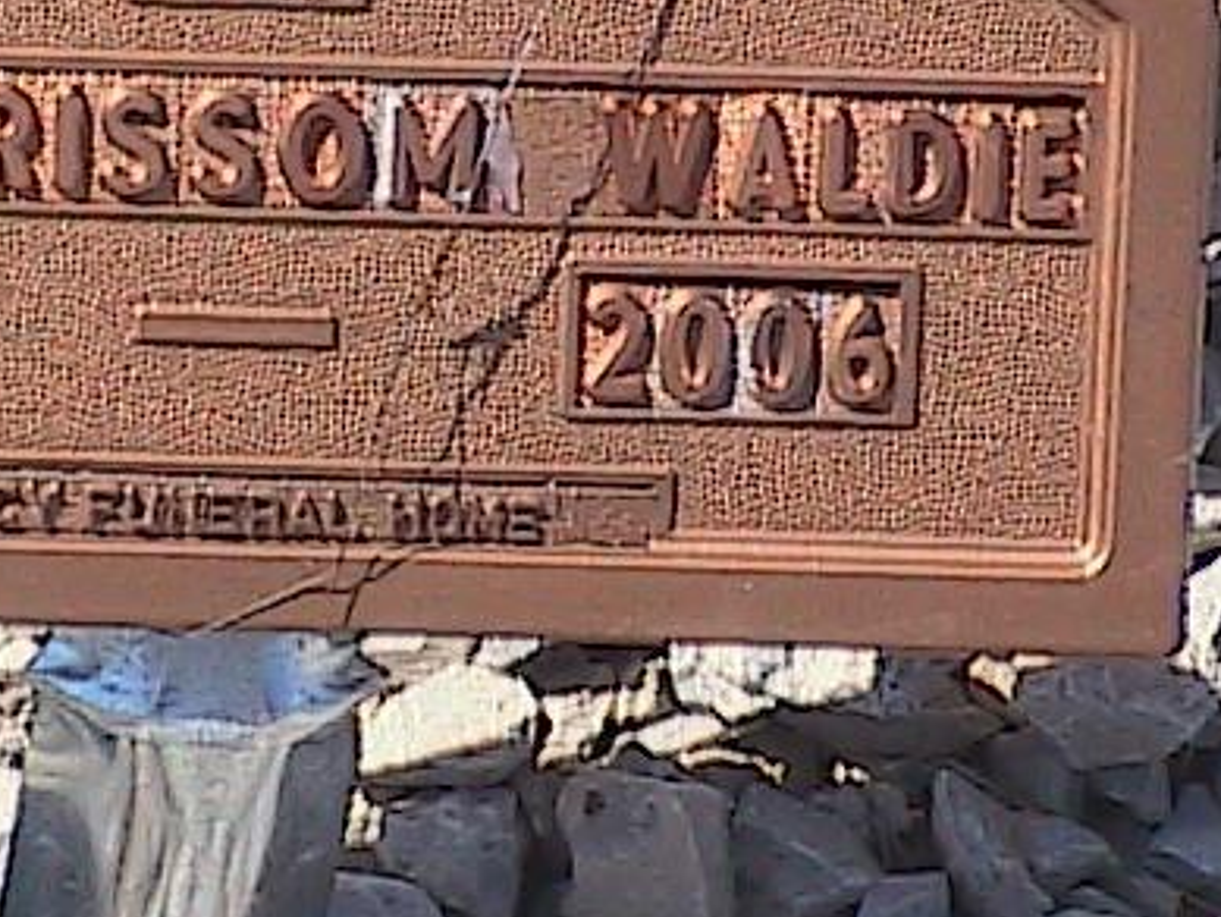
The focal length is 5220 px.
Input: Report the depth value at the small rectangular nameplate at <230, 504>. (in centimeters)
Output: 52 cm.
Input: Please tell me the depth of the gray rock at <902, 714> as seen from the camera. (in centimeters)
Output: 64 cm.
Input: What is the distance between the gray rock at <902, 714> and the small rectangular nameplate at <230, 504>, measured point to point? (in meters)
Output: 0.15 m.
